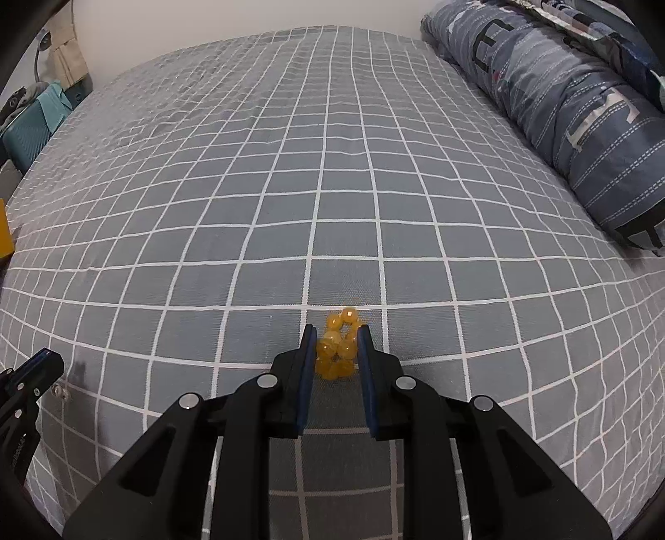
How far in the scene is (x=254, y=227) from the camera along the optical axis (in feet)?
0.63

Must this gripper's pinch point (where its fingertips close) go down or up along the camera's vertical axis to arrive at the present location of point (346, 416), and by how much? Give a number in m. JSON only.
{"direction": "down", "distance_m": 0.041}

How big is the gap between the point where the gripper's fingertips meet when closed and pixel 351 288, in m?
0.04

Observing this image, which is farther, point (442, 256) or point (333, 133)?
point (333, 133)

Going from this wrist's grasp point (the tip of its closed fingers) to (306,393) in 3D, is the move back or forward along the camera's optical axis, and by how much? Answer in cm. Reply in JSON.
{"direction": "back", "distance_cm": 5.5}

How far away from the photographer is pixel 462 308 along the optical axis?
0.16m

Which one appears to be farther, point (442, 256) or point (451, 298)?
point (442, 256)

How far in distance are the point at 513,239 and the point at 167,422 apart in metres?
0.27

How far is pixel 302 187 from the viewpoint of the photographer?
22.1 cm

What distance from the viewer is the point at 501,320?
153 mm

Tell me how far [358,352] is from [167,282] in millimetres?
148

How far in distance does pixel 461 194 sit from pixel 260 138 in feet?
0.79

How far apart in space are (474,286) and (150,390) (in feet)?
0.76

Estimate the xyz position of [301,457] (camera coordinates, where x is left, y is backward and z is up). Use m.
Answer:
(0.020, -0.107, -0.098)

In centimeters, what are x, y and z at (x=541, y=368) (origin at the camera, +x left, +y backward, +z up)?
(-14.4, -13.0, -7.0)

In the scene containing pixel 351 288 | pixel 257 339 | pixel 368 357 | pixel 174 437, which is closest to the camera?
pixel 174 437

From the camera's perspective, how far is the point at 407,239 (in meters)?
0.19

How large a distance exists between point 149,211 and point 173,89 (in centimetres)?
50.9

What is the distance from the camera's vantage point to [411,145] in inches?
10.92

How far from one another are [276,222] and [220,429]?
0.16 metres

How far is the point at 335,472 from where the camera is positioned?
4.06 inches

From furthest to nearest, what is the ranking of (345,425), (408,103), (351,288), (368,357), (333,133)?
(408,103) → (333,133) → (351,288) → (345,425) → (368,357)

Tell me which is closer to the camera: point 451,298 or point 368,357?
point 368,357

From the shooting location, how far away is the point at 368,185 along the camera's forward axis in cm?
22.6

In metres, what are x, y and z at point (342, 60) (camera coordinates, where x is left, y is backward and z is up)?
(-0.006, -0.466, 0.510)

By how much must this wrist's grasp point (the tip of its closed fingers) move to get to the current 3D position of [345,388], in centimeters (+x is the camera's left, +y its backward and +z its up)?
(-0.2, -0.1, -2.8)

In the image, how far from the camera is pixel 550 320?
0.489ft
